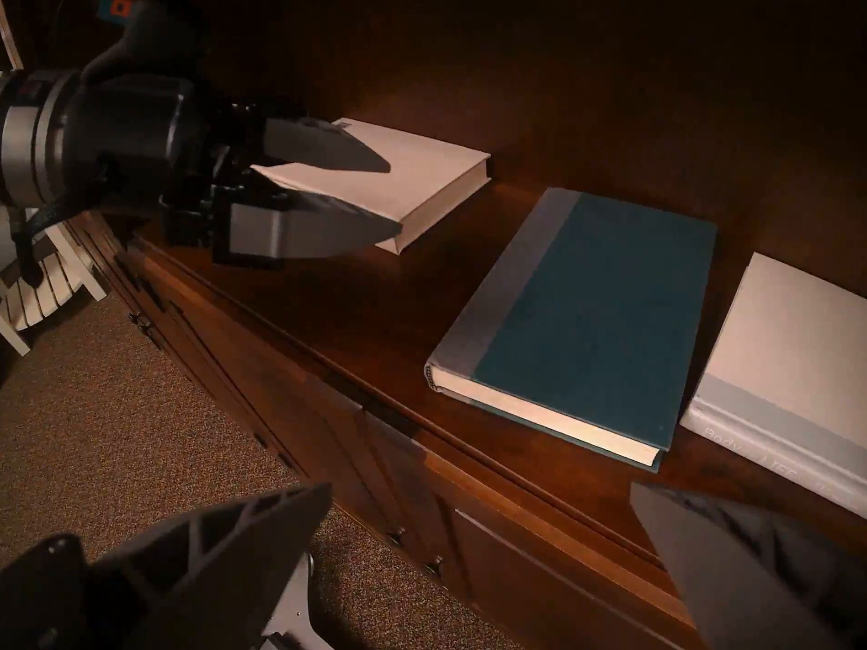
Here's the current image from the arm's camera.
Q: How much distance separates the camera from the blue book at pixel column 571, row 342? Spell it out.
A: thirty centimetres
Q: Give me the width of the blue book at pixel column 571, row 342, please. Spell it out.
A: sixteen centimetres
Q: the depth at the white book at pixel column 433, row 175? Spell it out.
A: forty-four centimetres
